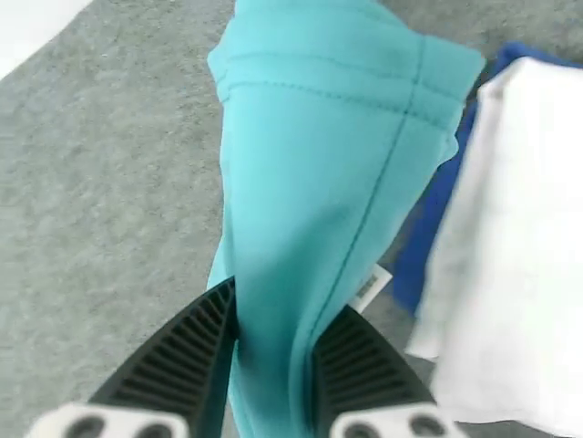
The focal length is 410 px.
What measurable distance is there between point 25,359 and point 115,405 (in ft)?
0.945

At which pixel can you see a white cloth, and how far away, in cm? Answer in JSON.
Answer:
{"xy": [511, 228], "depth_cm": 19.1}

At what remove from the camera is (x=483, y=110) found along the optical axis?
0.212 meters

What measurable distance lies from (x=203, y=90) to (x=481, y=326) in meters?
0.240

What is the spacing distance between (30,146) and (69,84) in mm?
59

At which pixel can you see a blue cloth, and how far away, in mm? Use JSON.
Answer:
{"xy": [417, 259], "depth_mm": 237}

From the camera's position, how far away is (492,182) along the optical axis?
7.65 inches

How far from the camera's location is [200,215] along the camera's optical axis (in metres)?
0.291

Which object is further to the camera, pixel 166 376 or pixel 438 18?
pixel 438 18

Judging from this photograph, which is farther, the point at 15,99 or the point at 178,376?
the point at 15,99

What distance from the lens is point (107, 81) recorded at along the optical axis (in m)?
0.322

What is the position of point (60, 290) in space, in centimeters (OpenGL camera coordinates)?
(-17.8, -5.3, -30.6)

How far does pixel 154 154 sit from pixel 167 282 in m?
0.095

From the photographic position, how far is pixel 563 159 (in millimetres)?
189

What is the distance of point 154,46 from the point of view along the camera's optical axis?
318mm

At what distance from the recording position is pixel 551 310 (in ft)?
0.616

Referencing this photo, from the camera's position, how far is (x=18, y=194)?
0.325 metres

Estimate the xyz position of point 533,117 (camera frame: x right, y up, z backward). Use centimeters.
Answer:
(10.7, 4.7, -19.0)

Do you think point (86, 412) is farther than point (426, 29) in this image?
No
